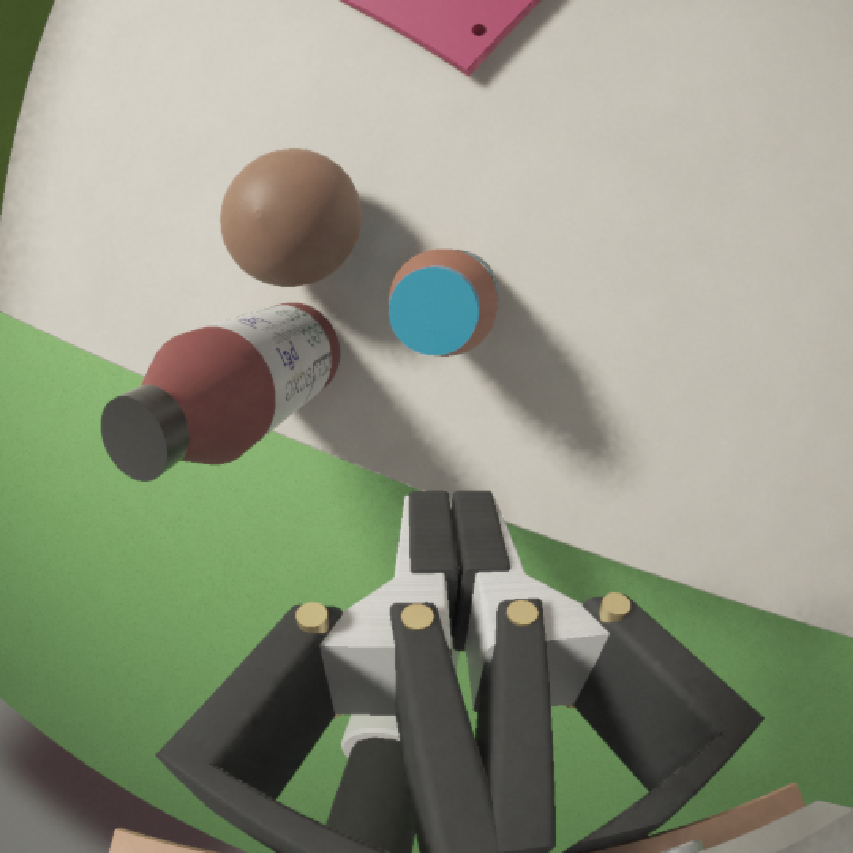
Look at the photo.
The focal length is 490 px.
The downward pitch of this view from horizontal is 68°.
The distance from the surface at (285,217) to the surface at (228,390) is 74 millimeters.
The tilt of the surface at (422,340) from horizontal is 0°.
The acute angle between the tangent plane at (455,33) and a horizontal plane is 0°.
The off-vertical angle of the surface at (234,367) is 27°.
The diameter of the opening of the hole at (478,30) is 7 millimeters.
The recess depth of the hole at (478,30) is 8 millimeters.
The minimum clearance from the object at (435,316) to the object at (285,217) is 29 millimeters.
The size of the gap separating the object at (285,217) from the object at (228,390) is 13 millimeters.
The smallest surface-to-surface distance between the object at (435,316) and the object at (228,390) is 48 millimeters.
